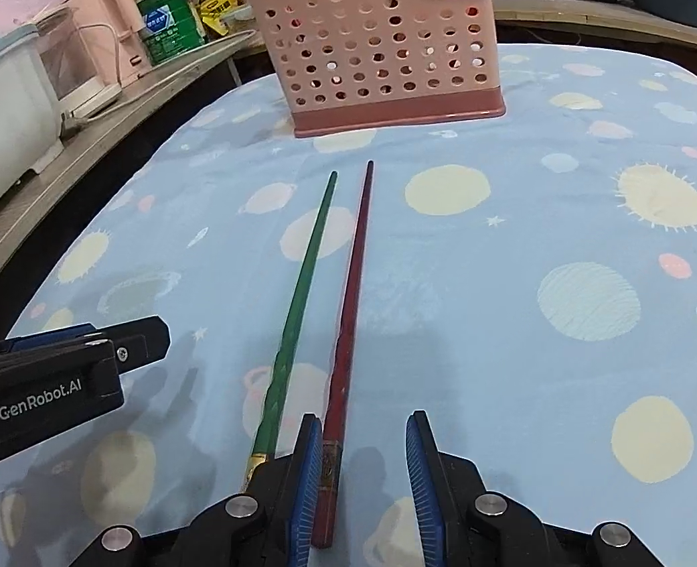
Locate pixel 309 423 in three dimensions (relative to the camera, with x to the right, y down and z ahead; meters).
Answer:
(-0.011, 0.039, 0.112)

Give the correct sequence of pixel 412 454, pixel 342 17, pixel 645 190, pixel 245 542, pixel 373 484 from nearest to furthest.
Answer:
1. pixel 245 542
2. pixel 412 454
3. pixel 373 484
4. pixel 645 190
5. pixel 342 17

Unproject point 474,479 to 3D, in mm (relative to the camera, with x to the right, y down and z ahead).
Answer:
(29, 44, 84)

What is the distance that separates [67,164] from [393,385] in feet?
1.37

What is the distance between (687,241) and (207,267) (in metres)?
0.28

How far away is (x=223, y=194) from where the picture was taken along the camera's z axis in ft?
1.03

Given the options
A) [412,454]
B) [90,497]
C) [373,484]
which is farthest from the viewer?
[90,497]

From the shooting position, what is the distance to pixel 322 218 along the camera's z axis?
0.829 feet

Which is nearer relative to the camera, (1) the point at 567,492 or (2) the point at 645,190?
(1) the point at 567,492

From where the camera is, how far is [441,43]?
27.0cm

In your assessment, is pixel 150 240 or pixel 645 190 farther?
pixel 150 240

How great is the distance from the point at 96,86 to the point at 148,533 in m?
0.70

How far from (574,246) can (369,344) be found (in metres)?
0.11

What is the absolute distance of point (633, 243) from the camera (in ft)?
0.58

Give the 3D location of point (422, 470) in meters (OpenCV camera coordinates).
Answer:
(0.017, 0.044, 0.090)

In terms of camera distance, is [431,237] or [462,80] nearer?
[431,237]

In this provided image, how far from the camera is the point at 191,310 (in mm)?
227

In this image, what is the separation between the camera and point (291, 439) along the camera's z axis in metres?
0.15

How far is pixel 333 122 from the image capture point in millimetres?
340

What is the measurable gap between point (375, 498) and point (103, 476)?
0.449ft

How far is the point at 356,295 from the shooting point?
0.20m

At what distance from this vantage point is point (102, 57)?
0.59 m

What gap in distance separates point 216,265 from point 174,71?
48.9cm
